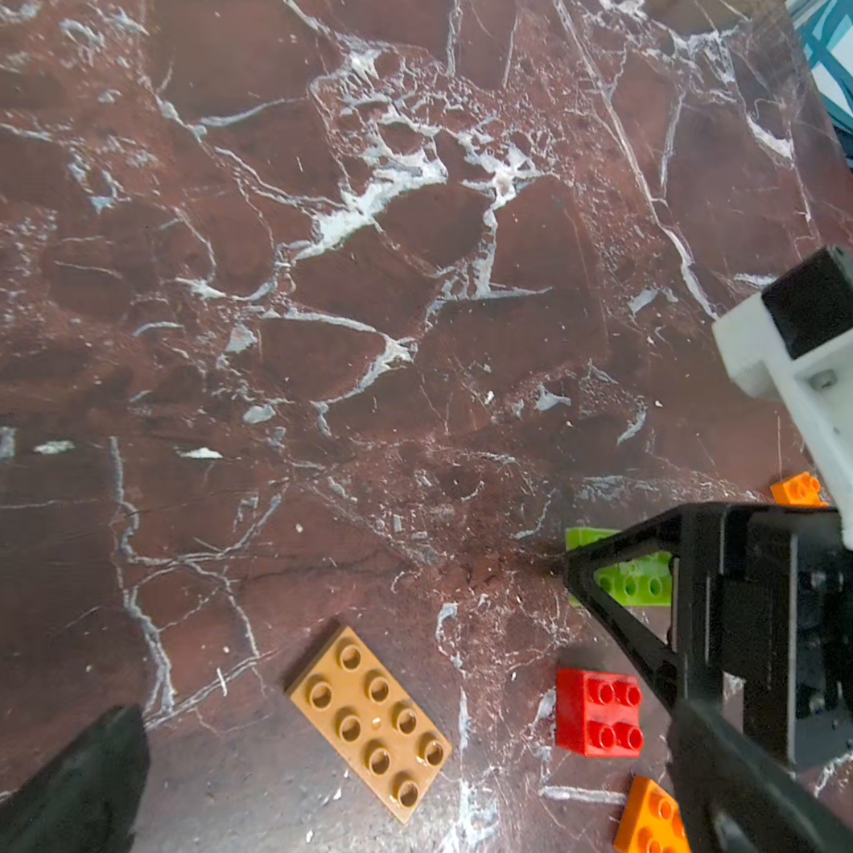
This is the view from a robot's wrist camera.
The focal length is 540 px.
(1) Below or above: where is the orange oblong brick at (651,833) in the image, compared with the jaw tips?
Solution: below
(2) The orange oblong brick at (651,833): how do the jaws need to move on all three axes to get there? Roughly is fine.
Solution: 4 inches to the right, 7 inches down, 3 inches forward
